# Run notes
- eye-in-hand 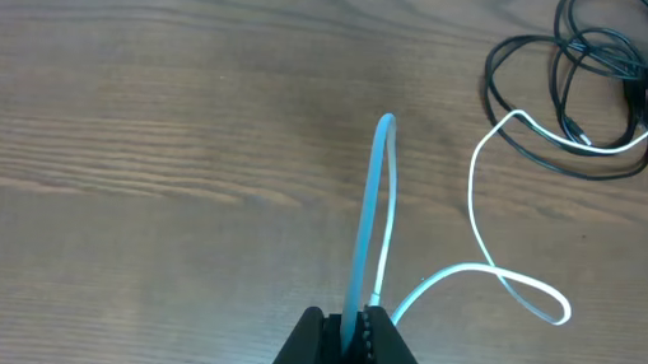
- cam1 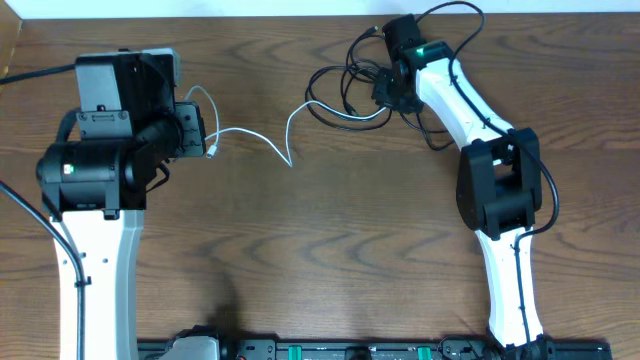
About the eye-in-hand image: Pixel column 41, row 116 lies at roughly 446 mm from the camera.
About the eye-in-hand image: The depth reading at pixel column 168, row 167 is 431 mm.
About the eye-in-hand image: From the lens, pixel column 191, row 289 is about 403 mm away.
